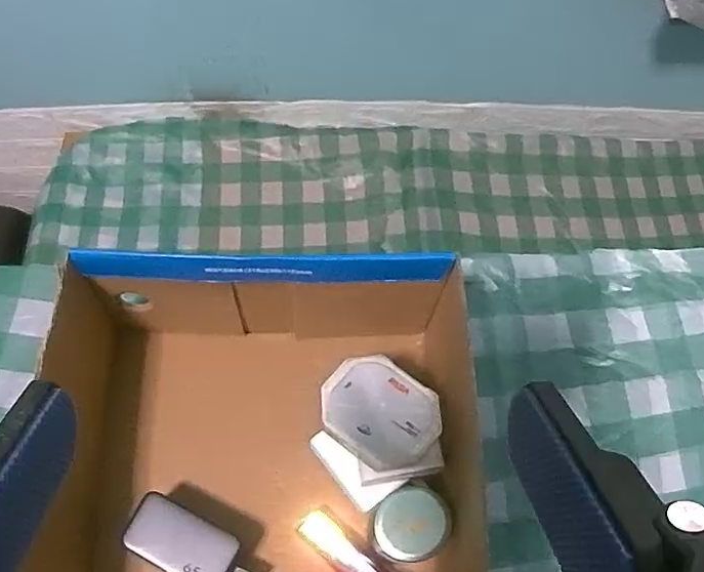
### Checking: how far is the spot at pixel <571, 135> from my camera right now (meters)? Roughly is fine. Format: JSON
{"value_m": 0.96}

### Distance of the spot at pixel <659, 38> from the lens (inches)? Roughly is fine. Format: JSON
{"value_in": 31}

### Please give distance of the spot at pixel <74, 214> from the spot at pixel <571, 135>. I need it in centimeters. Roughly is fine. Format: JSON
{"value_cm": 79}

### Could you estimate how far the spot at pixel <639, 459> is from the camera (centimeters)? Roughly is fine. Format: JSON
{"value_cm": 41}

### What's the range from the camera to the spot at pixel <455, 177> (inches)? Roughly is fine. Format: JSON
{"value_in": 36}

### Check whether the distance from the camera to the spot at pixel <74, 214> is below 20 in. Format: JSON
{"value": false}

